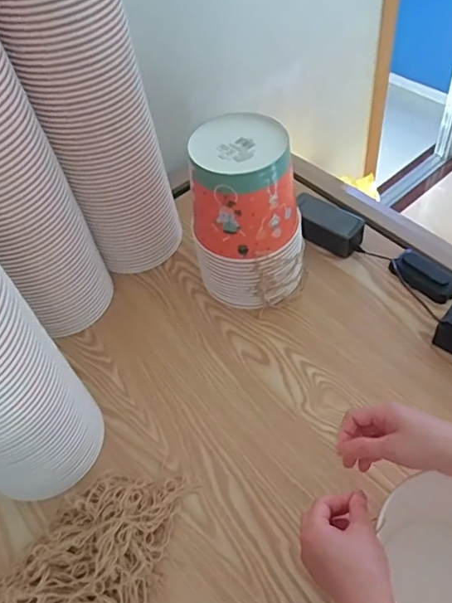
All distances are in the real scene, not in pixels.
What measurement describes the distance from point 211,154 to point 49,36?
0.22 m

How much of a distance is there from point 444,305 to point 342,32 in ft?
3.35

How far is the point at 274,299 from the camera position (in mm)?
786

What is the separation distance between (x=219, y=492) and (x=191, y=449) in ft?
0.23

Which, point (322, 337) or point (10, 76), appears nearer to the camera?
point (10, 76)

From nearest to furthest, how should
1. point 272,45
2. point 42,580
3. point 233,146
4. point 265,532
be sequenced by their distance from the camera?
point 42,580, point 265,532, point 233,146, point 272,45

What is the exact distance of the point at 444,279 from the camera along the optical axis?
750 millimetres

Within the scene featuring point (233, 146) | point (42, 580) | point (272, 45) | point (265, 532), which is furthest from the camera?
point (272, 45)

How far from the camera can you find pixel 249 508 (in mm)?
598

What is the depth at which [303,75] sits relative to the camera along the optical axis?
156.0cm

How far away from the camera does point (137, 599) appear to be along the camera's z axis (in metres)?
0.54

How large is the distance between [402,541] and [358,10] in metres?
1.35

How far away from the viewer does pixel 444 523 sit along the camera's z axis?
0.56m

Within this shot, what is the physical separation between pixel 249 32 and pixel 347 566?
4.687 ft

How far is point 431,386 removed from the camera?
26.08 inches

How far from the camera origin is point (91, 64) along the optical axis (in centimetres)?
64.7

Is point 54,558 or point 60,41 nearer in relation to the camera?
point 54,558

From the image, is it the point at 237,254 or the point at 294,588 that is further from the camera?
the point at 237,254

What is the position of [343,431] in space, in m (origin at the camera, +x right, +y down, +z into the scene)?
(0.116, 0.129, 0.481)

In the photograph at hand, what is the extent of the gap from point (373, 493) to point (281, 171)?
0.41 meters

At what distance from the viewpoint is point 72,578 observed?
21.07 inches

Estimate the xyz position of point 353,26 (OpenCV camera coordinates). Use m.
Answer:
(0.354, -0.746, 1.430)

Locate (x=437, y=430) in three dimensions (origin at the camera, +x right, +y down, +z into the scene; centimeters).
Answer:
(18.8, 11.5, 42.9)
